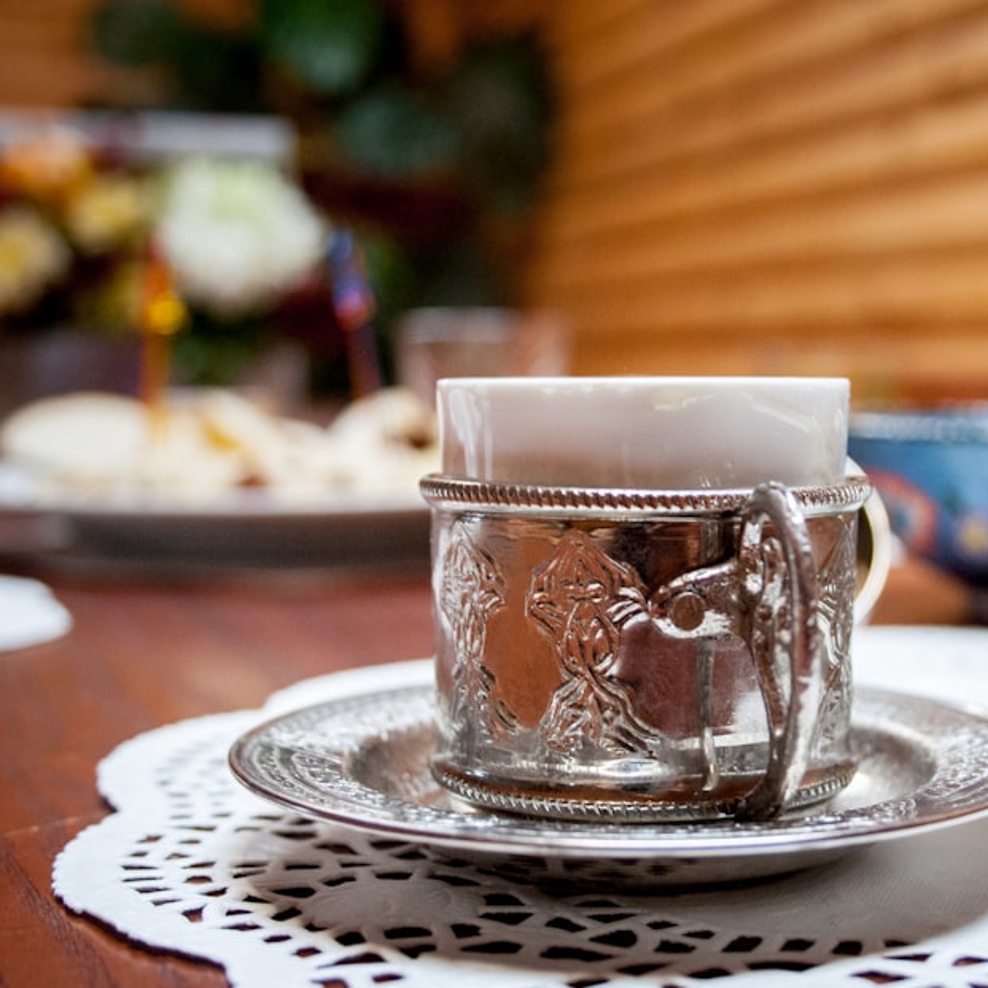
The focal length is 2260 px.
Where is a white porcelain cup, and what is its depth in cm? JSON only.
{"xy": [643, 594], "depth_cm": 31.7}
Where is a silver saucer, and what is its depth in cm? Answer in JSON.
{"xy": [414, 807], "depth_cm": 30.9}
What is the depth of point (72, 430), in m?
0.798
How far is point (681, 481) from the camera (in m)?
0.321
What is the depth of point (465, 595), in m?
0.335
